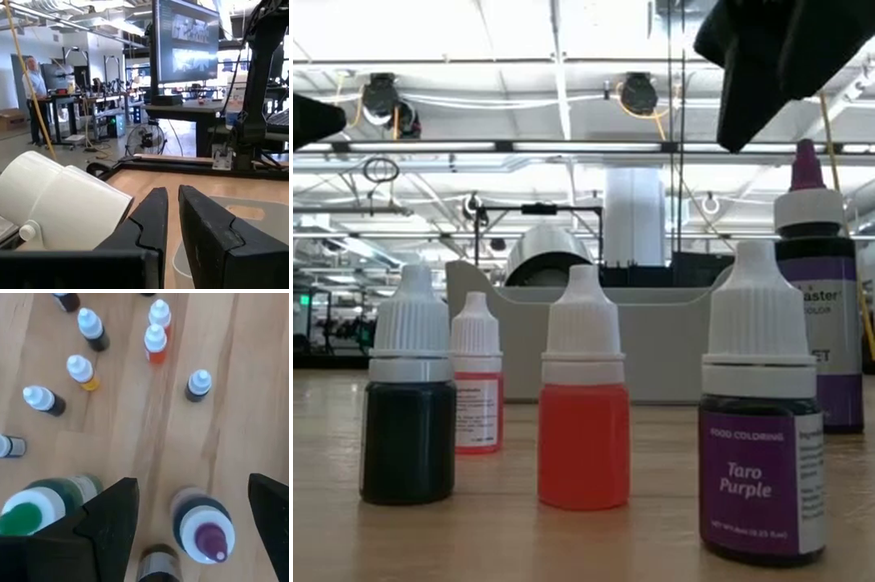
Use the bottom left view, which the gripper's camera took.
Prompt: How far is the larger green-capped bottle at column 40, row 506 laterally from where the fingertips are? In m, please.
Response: Left: 0.075 m.

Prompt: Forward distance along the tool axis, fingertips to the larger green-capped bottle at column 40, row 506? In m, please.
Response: About 0.014 m.

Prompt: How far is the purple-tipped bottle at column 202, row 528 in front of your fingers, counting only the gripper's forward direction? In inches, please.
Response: About 0.3 in.

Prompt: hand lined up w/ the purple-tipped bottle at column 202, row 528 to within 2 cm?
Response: No.

